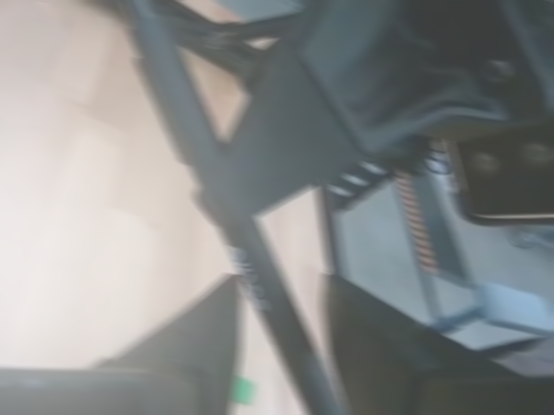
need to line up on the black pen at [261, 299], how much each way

Left 0.4 cm / down 0.2 cm.

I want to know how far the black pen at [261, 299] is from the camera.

10.7 cm.

